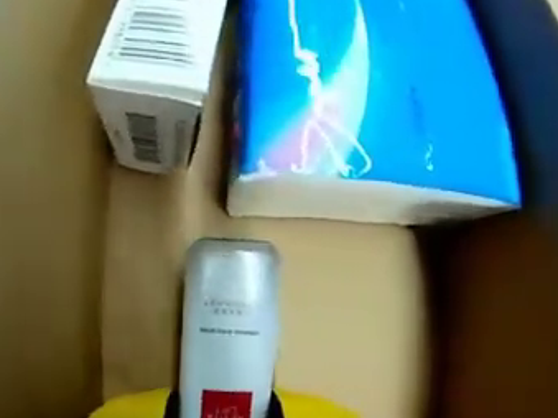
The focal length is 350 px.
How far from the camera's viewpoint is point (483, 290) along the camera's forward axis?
12.5 centimetres

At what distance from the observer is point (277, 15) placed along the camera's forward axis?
0.091 meters

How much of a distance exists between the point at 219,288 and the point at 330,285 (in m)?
0.057

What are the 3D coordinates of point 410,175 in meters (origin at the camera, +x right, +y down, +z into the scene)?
(0.036, -0.009, 0.089)

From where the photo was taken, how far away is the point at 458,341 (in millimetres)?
135

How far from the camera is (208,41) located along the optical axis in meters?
0.075

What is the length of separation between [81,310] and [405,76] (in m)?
0.127

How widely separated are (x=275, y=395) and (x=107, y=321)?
0.228ft

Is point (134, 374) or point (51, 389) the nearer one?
point (51, 389)

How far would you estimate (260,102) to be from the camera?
3.36 inches

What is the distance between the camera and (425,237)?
151 mm

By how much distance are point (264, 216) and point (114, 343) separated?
77 mm

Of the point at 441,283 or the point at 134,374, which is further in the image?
the point at 441,283

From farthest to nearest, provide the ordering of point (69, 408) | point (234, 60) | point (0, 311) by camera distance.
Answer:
point (234, 60)
point (69, 408)
point (0, 311)

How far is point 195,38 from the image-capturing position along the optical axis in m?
0.075

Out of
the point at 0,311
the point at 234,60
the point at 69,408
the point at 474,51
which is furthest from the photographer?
the point at 234,60

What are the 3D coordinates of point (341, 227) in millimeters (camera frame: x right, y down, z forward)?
(26, 8, 143)

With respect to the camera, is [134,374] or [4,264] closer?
[4,264]

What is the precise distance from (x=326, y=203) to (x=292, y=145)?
0.033 metres

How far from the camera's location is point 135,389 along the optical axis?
0.369 feet

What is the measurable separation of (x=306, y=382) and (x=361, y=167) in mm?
90

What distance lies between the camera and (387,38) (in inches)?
3.82

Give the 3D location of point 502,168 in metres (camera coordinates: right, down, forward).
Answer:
(0.078, -0.015, 0.101)
